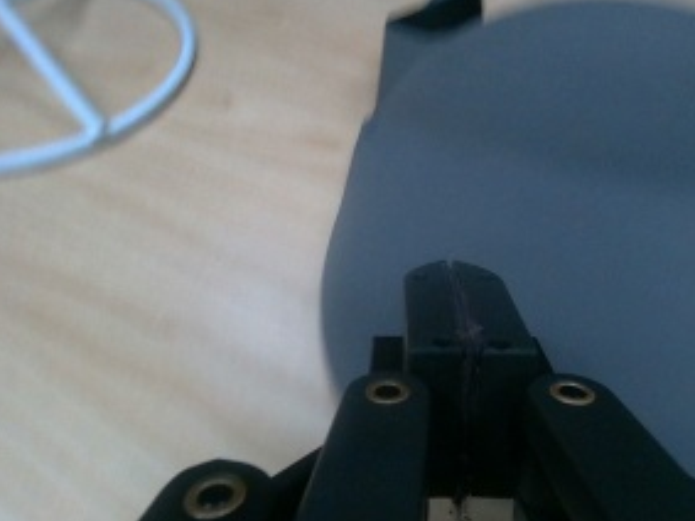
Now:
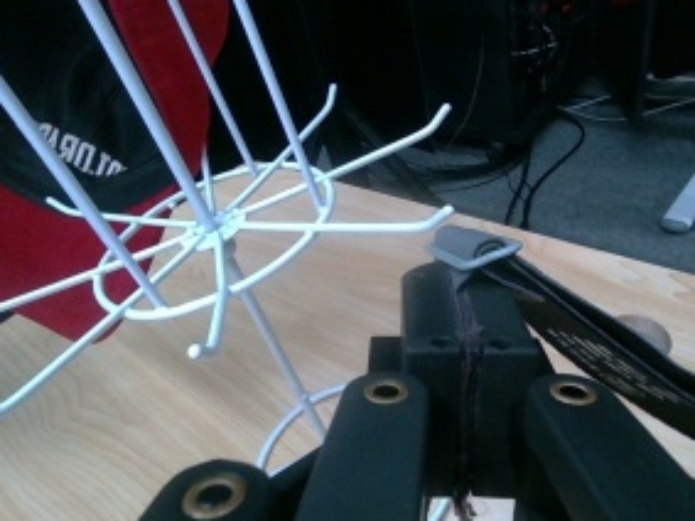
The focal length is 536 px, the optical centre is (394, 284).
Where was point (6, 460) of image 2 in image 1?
out of view
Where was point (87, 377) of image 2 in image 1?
out of view
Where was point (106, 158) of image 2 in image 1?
out of view
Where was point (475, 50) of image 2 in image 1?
out of view
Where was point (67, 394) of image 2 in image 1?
out of view
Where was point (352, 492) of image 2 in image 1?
on the gripper
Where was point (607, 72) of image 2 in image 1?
out of view
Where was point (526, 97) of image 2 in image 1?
out of view
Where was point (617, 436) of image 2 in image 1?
on the gripper
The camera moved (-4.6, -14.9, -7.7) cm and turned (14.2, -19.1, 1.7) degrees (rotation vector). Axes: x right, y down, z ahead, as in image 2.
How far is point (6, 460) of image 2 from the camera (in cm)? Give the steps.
In image 1: out of view, so can't triangulate
Depth by eye ~ 41.4 cm
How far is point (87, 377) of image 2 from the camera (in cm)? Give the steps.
In image 1: out of view, so can't triangulate
Depth by eye ~ 47.0 cm
